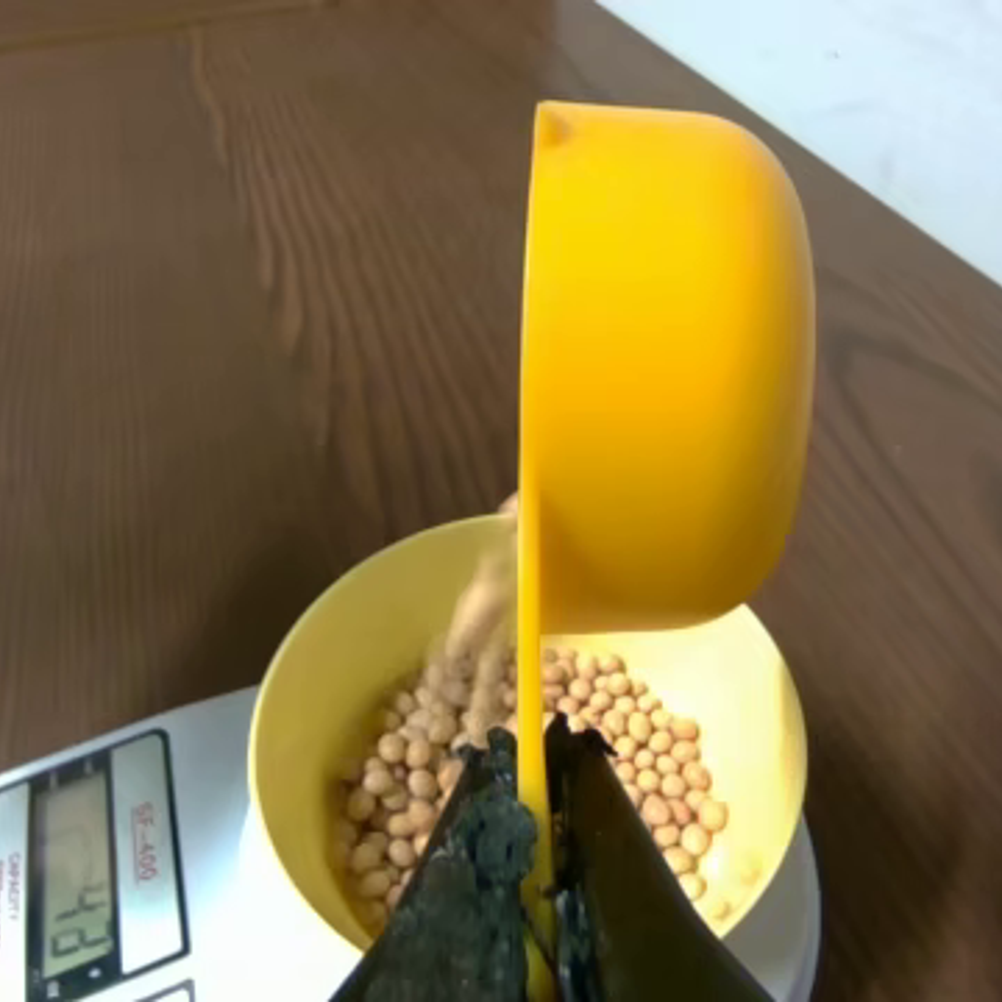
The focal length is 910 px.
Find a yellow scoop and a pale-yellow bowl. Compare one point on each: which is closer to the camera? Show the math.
Yellow scoop: at (669, 268), depth ≈ 9.3 cm
Pale-yellow bowl: at (713, 666), depth ≈ 22.1 cm
Comparison: 9.3 < 22.1
Closer: yellow scoop
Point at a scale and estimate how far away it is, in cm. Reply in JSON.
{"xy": [123, 894], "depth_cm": 23.4}
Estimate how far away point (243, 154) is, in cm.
59.1
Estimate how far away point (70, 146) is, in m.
0.609
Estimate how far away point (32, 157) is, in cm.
59.6
